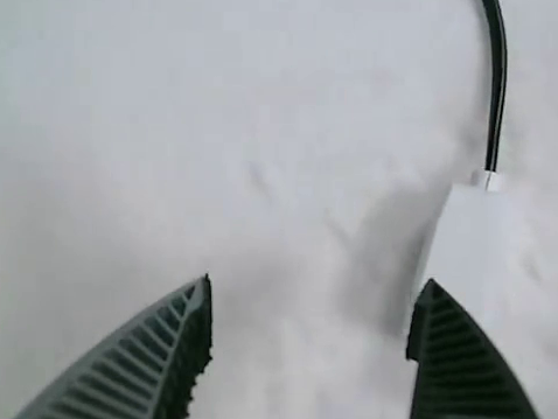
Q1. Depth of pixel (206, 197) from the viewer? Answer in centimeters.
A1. 18.3 cm or so.

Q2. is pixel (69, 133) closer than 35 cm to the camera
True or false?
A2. True

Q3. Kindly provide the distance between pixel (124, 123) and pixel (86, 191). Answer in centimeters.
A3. approx 2.9 cm

